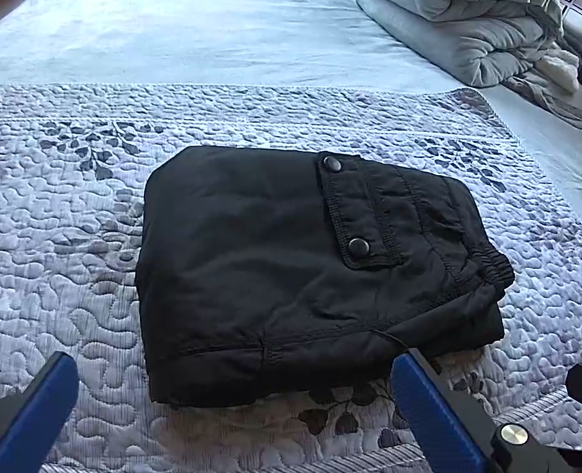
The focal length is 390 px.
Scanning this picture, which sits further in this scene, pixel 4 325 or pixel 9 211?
pixel 9 211

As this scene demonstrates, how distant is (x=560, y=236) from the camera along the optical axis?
535 mm

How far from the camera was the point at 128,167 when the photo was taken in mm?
460

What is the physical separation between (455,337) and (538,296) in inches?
8.58

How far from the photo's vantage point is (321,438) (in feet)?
0.936

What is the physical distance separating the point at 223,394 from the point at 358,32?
112.1cm

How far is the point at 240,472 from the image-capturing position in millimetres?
253

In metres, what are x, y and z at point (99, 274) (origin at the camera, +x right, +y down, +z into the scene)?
(-0.178, 0.036, 0.333)

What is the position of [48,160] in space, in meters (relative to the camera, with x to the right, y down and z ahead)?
(-0.314, -0.102, 0.436)

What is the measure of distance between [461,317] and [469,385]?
10.2 cm

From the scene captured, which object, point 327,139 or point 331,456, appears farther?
point 327,139

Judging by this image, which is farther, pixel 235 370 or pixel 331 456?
pixel 331 456

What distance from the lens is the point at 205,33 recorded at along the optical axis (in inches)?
34.33

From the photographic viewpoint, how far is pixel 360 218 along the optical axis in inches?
13.34

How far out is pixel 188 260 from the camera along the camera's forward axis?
269 millimetres

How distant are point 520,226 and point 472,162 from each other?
0.517 feet

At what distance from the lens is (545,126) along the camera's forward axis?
33.37 inches
